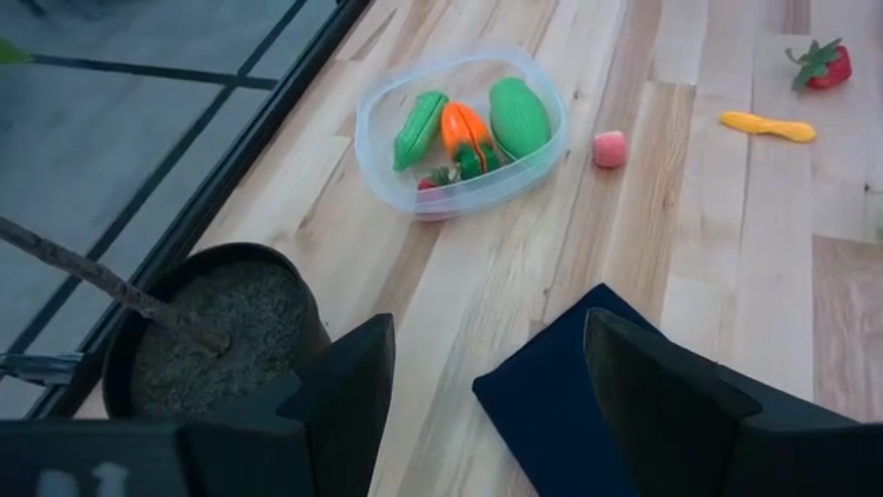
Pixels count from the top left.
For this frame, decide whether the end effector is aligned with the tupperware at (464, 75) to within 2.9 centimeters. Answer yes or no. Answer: no
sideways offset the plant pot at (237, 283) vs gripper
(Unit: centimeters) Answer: left 14.1 centimeters
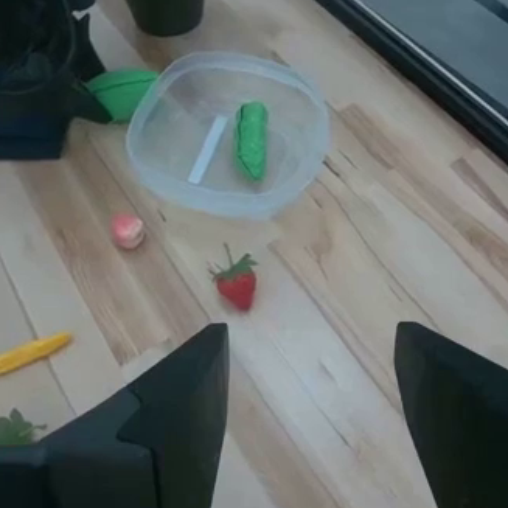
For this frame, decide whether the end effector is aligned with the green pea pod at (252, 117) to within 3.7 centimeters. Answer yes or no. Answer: yes
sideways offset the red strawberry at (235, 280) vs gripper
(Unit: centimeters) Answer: left 3.5 centimeters
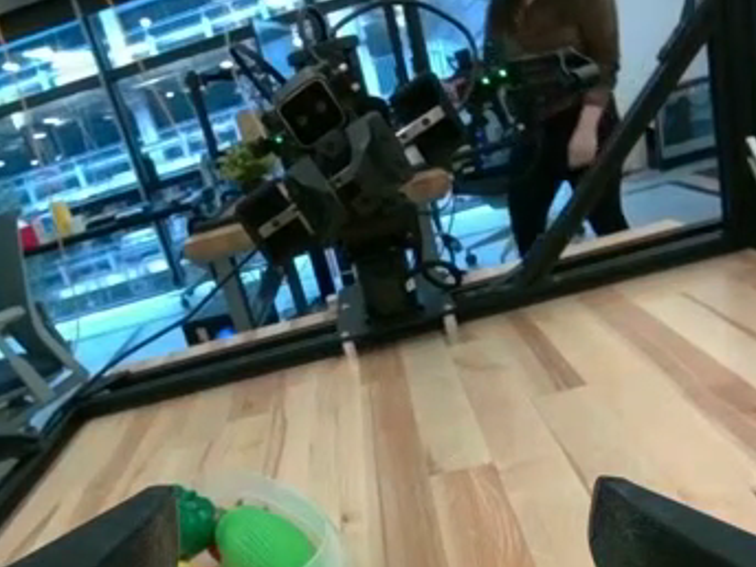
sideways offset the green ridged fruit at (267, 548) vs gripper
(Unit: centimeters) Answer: left 3.6 centimeters
